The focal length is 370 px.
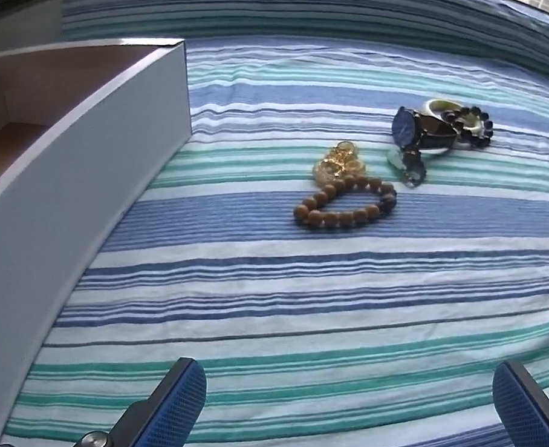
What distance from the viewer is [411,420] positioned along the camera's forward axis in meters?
0.176

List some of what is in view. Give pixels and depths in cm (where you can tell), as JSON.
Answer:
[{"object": "brown wooden bead bracelet", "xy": [344, 208]}, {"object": "dark-strapped wristwatch", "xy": [420, 129], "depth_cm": 33.4}, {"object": "small green pendant", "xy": [406, 165], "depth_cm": 32.8}]

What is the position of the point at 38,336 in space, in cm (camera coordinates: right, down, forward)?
(-16.0, 6.7, 20.3)

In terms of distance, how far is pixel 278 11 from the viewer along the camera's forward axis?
0.577 metres

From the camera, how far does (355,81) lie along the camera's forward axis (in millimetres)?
468

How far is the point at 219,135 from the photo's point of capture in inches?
14.36

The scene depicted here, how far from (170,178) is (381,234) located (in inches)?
7.27

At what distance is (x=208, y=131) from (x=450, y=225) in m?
0.248

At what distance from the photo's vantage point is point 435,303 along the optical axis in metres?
0.230

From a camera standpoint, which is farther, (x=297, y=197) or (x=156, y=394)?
(x=297, y=197)

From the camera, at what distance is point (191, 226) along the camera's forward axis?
0.914ft

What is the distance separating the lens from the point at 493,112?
44.0cm

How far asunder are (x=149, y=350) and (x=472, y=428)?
197 millimetres

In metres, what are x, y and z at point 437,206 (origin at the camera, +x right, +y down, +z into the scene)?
(0.138, -0.016, 0.298)

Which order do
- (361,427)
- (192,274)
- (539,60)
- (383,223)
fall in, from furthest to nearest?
(539,60), (383,223), (192,274), (361,427)

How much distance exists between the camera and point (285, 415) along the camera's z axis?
182 millimetres

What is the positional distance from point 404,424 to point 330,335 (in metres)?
0.070

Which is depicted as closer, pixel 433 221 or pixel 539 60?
pixel 433 221
